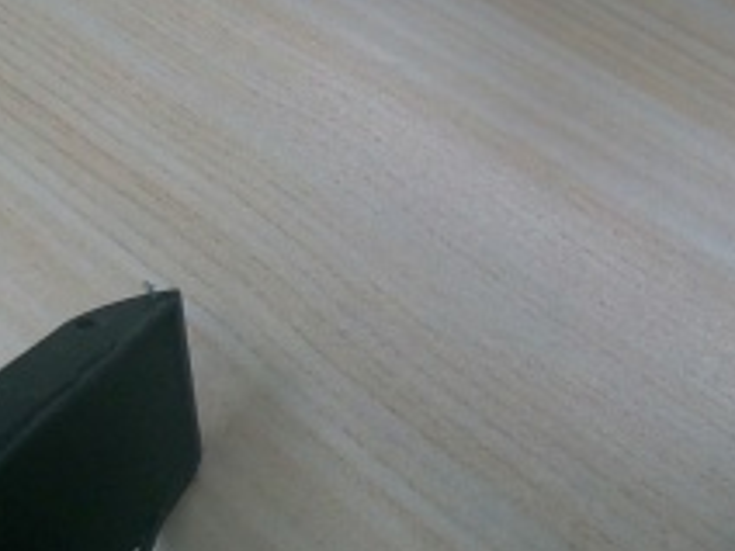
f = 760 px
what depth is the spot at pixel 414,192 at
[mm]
about 115 mm
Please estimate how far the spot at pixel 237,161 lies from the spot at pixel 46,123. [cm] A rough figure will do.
about 3 cm
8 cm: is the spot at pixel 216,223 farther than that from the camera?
yes
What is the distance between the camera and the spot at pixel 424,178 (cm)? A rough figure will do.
about 12 cm
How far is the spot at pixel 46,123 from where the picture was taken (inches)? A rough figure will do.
about 5 in
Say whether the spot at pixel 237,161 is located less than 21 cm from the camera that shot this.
yes
